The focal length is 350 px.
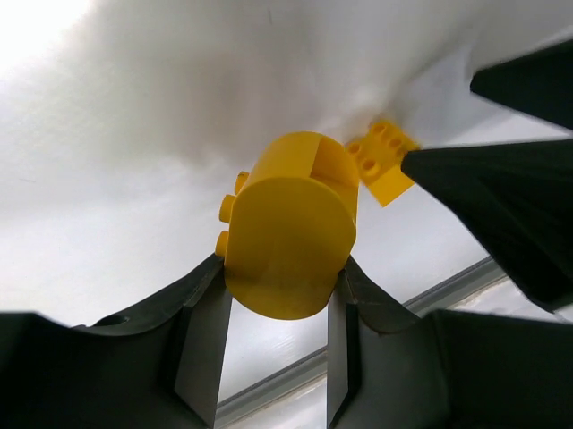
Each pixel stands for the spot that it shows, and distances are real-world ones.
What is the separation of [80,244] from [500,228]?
0.196 m

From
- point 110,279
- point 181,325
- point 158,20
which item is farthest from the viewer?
point 110,279

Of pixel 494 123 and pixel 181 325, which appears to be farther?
pixel 494 123

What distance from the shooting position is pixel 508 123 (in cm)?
22.1

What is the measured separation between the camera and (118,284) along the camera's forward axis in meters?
0.202

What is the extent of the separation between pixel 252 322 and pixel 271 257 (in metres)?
0.031

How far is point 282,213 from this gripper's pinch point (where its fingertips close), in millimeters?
49

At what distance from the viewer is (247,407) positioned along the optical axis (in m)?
0.079

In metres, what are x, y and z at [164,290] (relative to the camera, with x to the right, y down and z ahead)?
(-0.033, 0.020, 0.094)

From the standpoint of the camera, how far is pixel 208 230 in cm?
19.8

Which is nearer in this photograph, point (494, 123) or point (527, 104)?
point (527, 104)

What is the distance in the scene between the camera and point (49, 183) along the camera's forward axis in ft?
0.503

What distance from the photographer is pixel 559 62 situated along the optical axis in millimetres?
151

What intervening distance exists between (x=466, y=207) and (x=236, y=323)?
119 mm

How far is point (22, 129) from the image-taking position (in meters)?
0.137

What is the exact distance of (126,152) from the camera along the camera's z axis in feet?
0.511

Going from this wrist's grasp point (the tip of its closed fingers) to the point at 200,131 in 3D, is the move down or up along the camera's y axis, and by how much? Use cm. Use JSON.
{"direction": "up", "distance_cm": 5.6}

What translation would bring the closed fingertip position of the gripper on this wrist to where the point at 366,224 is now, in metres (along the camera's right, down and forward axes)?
(0.060, -0.012, 0.089)

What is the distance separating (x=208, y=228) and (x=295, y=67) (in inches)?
3.80

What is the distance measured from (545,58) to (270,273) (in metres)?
0.152

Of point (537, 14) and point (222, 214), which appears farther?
point (537, 14)

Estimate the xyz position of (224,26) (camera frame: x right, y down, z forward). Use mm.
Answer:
(-24, -75, 137)

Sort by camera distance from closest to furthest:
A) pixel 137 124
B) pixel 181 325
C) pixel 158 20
pixel 181 325 → pixel 158 20 → pixel 137 124

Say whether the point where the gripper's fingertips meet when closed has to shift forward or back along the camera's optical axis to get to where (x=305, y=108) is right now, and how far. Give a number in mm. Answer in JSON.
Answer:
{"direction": "forward", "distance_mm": 21}

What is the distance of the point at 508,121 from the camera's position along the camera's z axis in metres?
0.220

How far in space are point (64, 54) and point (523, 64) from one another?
7.62 inches

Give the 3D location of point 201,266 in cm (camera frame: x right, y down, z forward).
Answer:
(-2.8, 1.6, 11.6)
